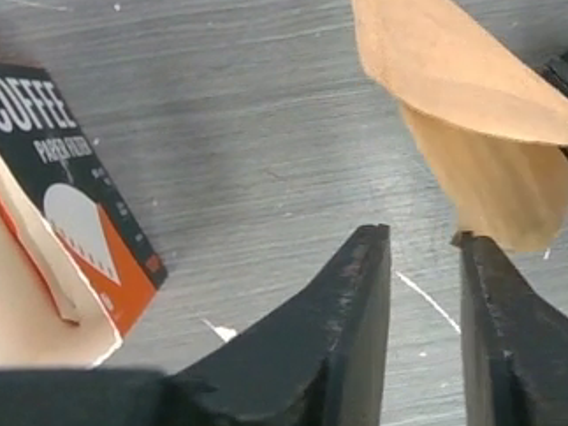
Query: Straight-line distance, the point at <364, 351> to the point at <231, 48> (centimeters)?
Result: around 34.2 cm
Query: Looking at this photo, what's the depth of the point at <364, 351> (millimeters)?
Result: around 103 mm
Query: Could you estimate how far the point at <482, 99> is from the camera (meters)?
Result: around 0.142 m
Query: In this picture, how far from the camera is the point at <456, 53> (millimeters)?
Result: around 144 mm
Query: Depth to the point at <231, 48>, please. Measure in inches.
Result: around 16.7 in
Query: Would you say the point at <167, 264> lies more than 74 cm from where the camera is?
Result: no
